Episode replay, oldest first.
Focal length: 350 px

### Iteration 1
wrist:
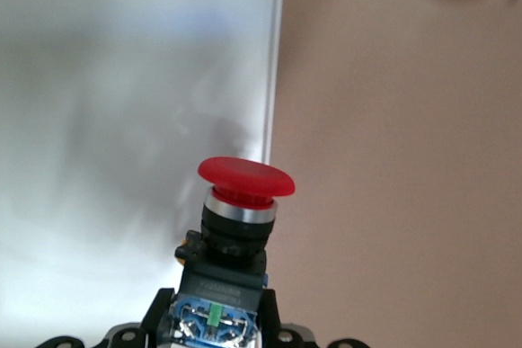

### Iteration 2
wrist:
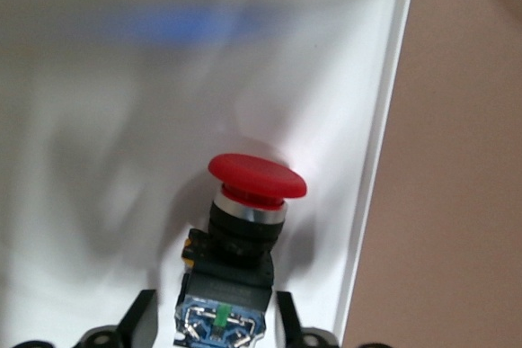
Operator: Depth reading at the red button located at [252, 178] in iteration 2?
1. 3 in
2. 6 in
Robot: 2
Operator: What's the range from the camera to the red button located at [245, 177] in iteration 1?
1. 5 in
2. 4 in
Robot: 1
